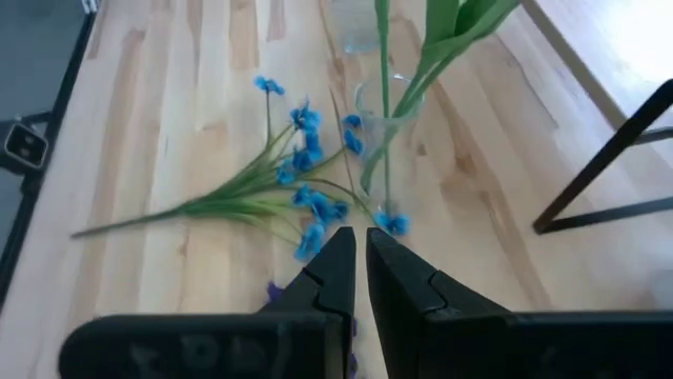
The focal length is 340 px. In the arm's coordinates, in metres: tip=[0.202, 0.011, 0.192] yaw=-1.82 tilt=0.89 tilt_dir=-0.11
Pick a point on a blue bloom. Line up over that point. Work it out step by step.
Blue bloom: pixel (395, 224)
Going straight down, the gripper lands at: (387, 328)
Offset right in the image ≈ 0.015 m
Offset up in the image ≈ 0.087 m
Image right, in the arm's axes = (cos(yaw), sin(yaw)) = (cos(-1.82), sin(-1.82)) = (-0.247, -0.969)
Image up, in the arm's axes = (-sin(yaw), cos(yaw)) = (0.969, -0.247)
Move = offset right × image right + offset up × image up = 0.015 × (-0.247, -0.969) + 0.087 × (0.969, -0.247) = (0.081, -0.036) m
Target = tip + move = (0.202, 0.011) + (0.081, -0.036) = (0.283, -0.025) m
Distance to move = √(0.081² + (-0.036)²) = 0.089 m
Lined up before the move (within 0.02 m)? 0.089 ≥ 0.02, so no
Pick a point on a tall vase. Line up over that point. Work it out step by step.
Tall vase: pixel (391, 191)
Going straight down, the gripper lands at: (387, 328)
Offset right in the image ≈ 0.013 m
Offset up in the image ≈ 0.130 m
Image right, in the arm's axes = (cos(yaw), sin(yaw)) = (cos(-1.82), sin(-1.82)) = (-0.247, -0.969)
Image up, in the arm's axes = (-sin(yaw), cos(yaw)) = (0.969, -0.247)
Move = offset right × image right + offset up × image up = 0.013 × (-0.247, -0.969) + 0.130 × (0.969, -0.247) = (0.123, -0.045) m
Target = tip + move = (0.202, 0.011) + (0.123, -0.045) = (0.325, -0.034) m
Distance to move = √(0.123² + (-0.045)²) = 0.131 m
Lined up before the move (within 0.02 m)? 0.131 ≥ 0.02, so no
